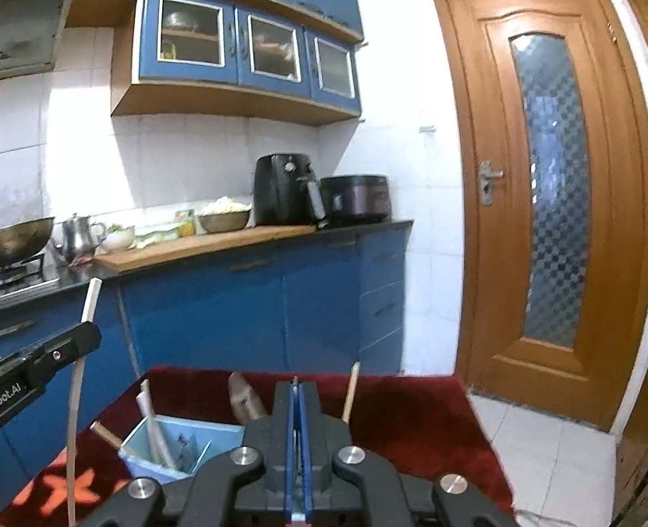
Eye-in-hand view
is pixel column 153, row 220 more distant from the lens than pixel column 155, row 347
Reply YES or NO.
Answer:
YES
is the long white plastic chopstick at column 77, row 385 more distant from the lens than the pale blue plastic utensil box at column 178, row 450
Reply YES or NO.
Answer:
NO
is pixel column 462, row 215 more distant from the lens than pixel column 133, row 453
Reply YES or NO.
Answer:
YES
